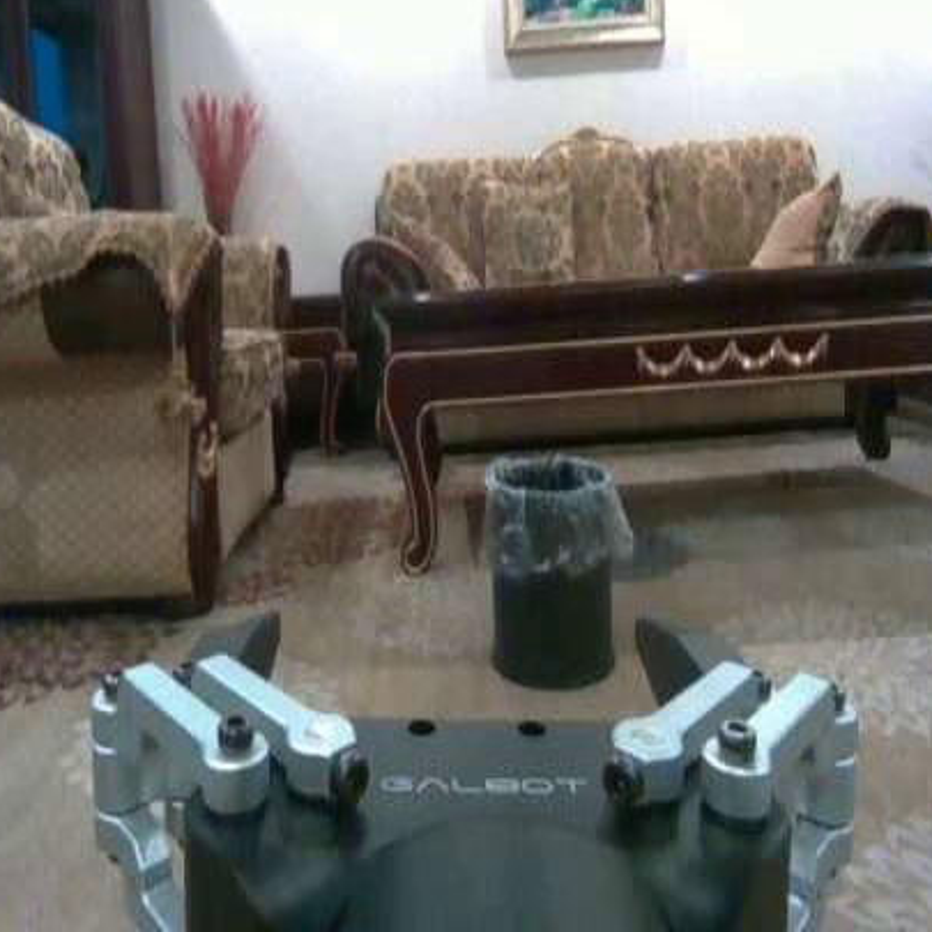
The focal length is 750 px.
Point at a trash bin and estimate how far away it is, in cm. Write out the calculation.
Pixel: (558, 530)
Edge pixels: (493, 571), (610, 571)
Size in the image = 610 − 493 = 117 px
Physical size ≈ 20.0 cm
Depth = focal length × physical size / size in the image = 750 × 20.0 / 117 = 128.2 cm
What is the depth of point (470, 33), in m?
3.700
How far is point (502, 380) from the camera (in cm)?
176.7
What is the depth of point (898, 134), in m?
3.665
